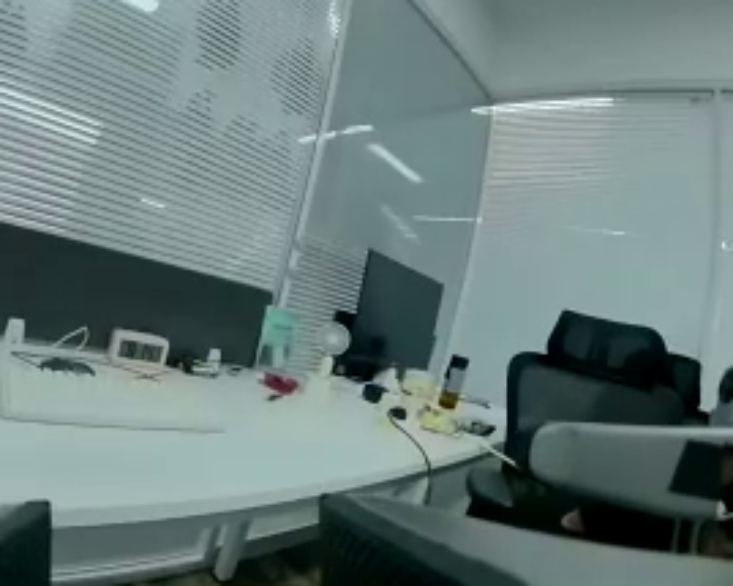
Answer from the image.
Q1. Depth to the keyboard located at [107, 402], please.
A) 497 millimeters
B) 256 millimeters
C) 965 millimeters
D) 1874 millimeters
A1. A

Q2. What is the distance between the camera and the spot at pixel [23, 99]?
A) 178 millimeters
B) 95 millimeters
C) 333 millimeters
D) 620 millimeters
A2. D

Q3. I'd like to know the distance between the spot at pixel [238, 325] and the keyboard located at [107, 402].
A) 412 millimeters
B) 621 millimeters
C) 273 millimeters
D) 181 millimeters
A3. B

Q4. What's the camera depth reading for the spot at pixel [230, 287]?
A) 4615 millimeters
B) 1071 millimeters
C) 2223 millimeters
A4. B

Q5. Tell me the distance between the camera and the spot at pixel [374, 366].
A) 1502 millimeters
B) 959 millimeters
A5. A

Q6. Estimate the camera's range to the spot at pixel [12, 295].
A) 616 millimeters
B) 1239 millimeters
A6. A

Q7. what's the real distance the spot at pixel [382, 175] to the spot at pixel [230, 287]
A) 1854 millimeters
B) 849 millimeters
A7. B

